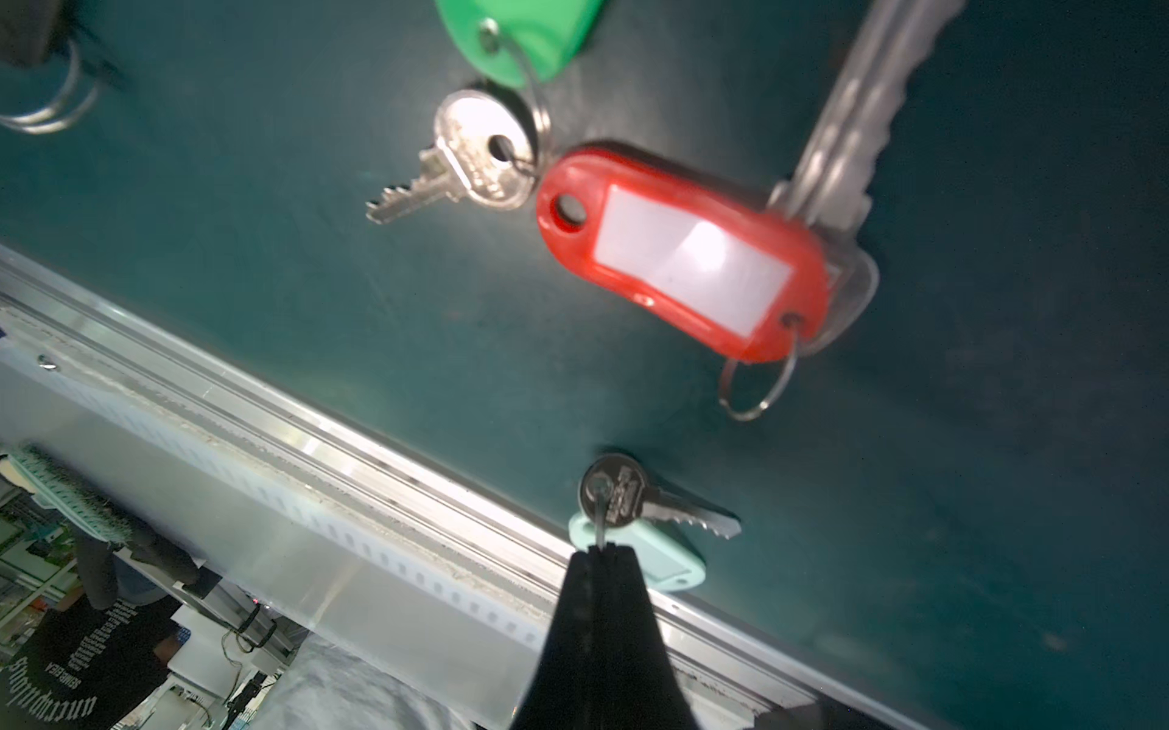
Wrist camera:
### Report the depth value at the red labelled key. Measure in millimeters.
66

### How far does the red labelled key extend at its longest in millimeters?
51

